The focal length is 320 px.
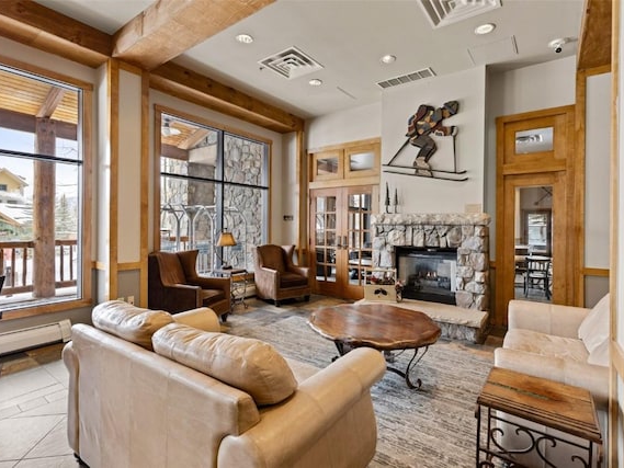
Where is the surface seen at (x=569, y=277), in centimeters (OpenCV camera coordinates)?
(315, 54, 388)

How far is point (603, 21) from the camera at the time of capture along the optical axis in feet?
8.83

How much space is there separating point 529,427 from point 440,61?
404 cm

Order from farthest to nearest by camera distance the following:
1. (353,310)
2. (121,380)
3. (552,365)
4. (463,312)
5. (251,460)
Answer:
1. (463,312)
2. (353,310)
3. (552,365)
4. (121,380)
5. (251,460)

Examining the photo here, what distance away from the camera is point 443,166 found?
443cm

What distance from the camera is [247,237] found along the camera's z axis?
612 cm

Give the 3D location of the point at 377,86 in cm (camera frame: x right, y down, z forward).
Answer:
(98, -221, 478)

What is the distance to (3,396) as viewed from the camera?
2.48 m

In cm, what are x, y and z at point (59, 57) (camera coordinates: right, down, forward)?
(-274, -192, 355)

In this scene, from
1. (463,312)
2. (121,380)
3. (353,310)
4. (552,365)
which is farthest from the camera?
(463,312)

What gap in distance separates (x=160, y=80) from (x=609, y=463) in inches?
206

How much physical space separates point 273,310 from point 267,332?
3.38ft

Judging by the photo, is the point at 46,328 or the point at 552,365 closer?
the point at 552,365

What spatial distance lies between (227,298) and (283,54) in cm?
320

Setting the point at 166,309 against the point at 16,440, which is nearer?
the point at 16,440

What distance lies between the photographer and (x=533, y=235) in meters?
4.11

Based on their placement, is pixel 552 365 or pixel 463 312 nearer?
pixel 552 365

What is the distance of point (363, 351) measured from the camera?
1607 millimetres

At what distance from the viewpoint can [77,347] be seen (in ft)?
5.60

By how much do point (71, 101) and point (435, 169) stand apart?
4.64 metres

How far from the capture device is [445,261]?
4577 mm

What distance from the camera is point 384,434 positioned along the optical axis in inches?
80.3

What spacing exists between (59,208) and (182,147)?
1885 millimetres
